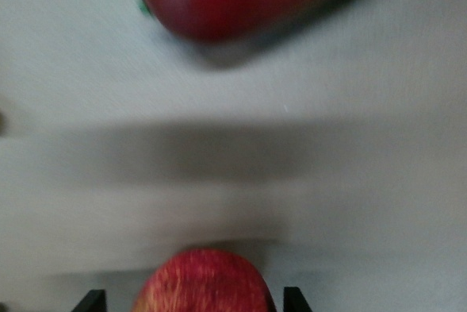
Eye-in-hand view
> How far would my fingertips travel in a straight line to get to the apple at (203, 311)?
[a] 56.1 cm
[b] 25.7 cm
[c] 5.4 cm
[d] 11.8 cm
c
